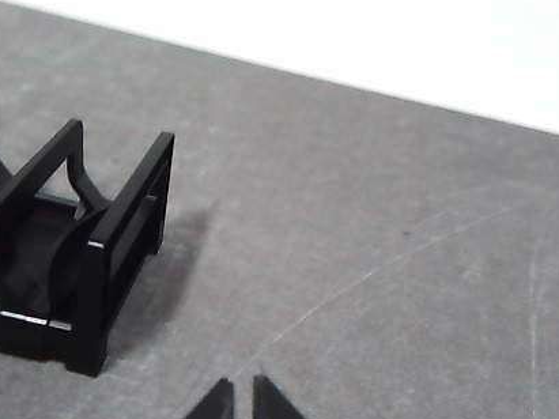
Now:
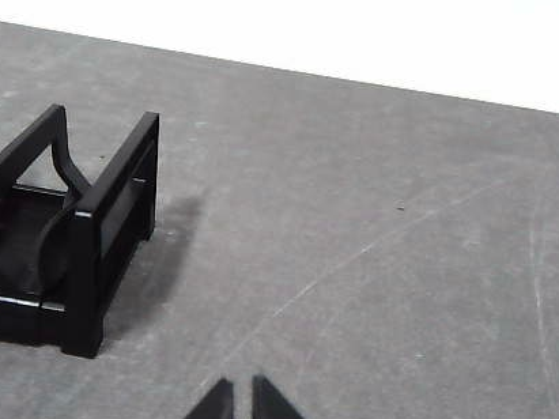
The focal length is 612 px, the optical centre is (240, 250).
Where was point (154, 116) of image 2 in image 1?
[169, 136]
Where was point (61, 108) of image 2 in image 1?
[79, 122]
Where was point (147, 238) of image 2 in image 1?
[154, 253]
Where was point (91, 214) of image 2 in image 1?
[104, 245]
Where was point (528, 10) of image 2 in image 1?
[549, 33]
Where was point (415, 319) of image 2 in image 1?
[411, 352]
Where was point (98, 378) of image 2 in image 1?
[99, 398]
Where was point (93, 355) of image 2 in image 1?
[95, 374]
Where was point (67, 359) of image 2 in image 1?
[70, 377]
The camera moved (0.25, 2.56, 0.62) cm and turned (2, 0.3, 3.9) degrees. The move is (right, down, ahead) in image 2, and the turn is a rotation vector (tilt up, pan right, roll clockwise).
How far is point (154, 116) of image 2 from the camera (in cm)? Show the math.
Match in image 1: (169, 136)
Lens distortion: small
With the camera's turn undone = (169, 136) rotated by (-2, -0.3, -3.9) degrees = (159, 163)
Parallax in y = 163 - 116 = 47 px
Pixels from centre = 163 - 250 = -87 px
Depth = (focal length · move down - pixels from centre · move ahead) / parallax = (612 · 2.56 - (-87) · 0.62) / 47 = (1566.72 - (-53.94)) / 47 = 1620.66 / 47 = 34.5 cm
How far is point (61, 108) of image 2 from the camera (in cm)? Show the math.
Match in image 1: (79, 122)
Lens distortion: small
With the camera's turn undone = (79, 122) rotated by (-2, -0.3, -3.9) degrees = (69, 155)
Parallax in y = 155 - 108 = 47 px
Pixels from centre = 155 - 250 = -95 px
Depth = (focal length · move down - pixels from centre · move ahead) / parallax = (612 · 2.56 - (-95) · 0.62) / 47 = (1566.72 - (-58.9)) / 47 = 1625.62 / 47 = 34.6 cm
